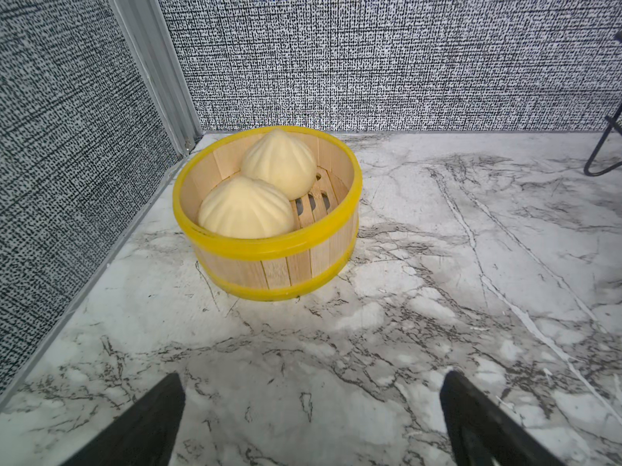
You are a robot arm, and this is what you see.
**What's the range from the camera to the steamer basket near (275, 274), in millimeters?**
~196 millimeters

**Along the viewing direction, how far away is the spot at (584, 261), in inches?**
~9.0 inches

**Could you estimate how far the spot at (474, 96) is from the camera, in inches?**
~15.6 inches

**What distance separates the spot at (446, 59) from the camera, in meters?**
~0.372 meters

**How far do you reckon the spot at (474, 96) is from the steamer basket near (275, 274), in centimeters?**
~40.1 centimeters

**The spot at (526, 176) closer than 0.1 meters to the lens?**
No

